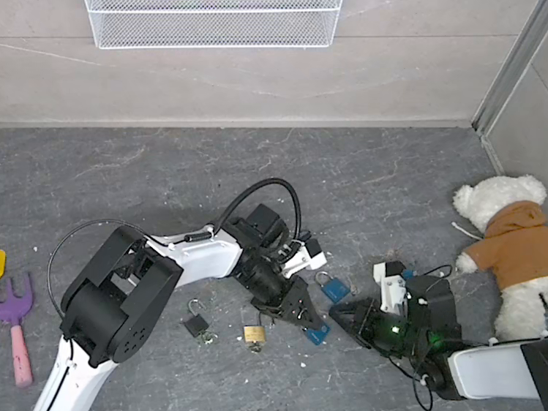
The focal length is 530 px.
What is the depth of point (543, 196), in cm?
100.9
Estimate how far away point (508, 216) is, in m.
0.974
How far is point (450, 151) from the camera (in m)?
1.190
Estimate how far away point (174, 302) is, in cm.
95.6
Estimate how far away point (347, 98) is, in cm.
121.6
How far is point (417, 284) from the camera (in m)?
0.768
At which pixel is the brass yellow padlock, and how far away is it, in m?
(253, 333), 0.911 m
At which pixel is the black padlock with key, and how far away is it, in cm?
(197, 326), 91.7 cm
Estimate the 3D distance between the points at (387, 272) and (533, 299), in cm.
26.0
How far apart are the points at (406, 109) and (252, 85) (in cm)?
37.0
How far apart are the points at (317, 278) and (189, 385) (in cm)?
30.1
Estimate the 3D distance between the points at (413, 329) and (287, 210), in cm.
36.3
